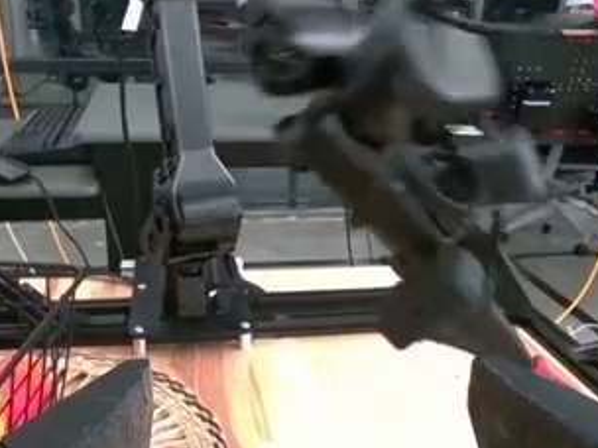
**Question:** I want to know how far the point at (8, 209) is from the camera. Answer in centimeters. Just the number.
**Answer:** 92.0

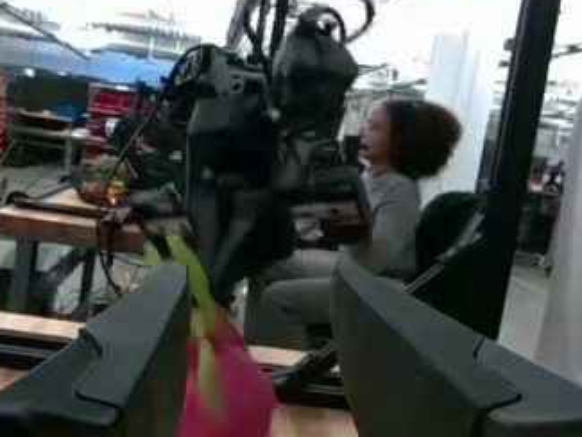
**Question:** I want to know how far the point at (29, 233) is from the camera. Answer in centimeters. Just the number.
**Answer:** 164.4

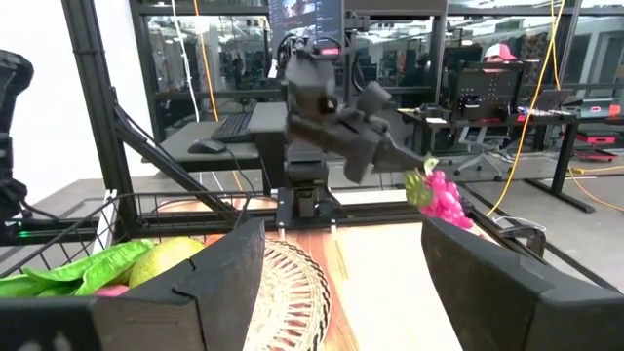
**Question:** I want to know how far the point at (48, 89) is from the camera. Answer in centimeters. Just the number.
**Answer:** 256.3

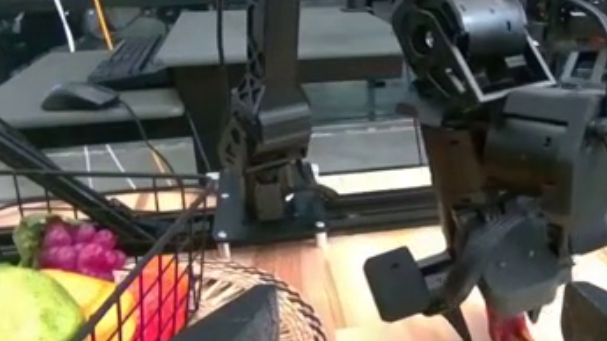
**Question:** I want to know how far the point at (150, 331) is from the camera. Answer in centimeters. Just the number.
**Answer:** 41.3

